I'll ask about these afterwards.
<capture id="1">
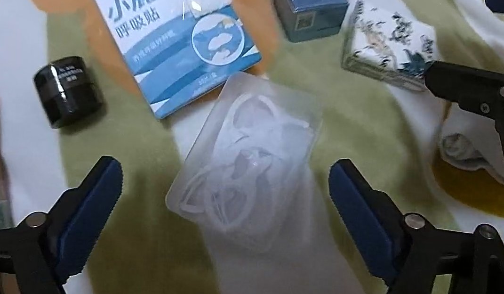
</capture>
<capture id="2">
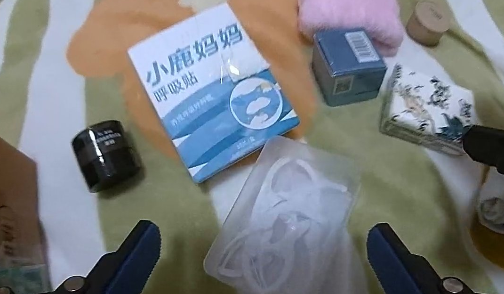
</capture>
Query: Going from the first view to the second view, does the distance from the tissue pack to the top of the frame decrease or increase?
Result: increase
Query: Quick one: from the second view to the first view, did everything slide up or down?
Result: up
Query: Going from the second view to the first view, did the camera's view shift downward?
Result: yes
